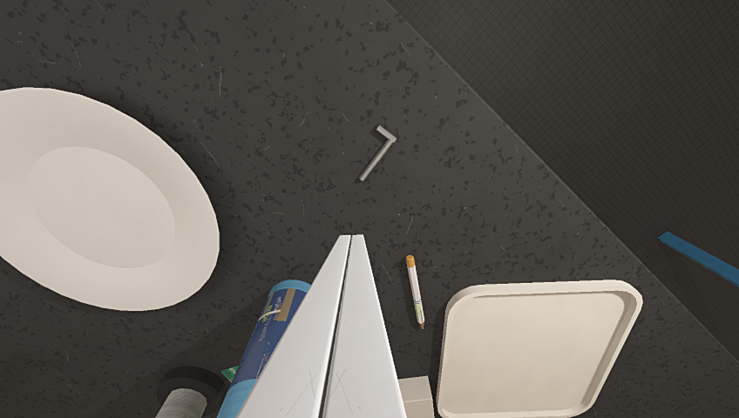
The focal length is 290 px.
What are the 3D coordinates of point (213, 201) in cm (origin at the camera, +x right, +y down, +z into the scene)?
(-16.0, -0.8, 29.8)

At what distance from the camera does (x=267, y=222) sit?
31.0cm

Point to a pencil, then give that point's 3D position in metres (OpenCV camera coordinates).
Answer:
(415, 290), at (0.054, 0.096, 0.343)

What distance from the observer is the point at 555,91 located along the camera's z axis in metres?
1.028

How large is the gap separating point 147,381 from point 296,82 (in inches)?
18.75

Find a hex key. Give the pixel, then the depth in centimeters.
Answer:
(380, 152), 27.4 centimeters

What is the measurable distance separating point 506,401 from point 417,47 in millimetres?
509

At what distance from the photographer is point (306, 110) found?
261 millimetres

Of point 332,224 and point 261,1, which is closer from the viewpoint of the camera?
point 261,1

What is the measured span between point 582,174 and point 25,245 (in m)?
1.503

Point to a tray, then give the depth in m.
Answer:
[532, 347], 0.397 m

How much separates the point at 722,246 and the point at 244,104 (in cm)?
205.2

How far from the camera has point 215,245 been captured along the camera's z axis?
0.301 meters

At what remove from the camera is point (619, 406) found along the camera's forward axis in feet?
1.522

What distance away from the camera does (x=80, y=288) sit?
32.7cm

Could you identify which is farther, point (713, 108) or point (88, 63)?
point (713, 108)

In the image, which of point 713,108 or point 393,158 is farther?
point 713,108

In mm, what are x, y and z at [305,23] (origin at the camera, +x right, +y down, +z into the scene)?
(-51, -149, 232)

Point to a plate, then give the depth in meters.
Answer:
[99, 204], 0.293 meters

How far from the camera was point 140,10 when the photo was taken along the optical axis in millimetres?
227

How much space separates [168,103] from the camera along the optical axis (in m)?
0.256
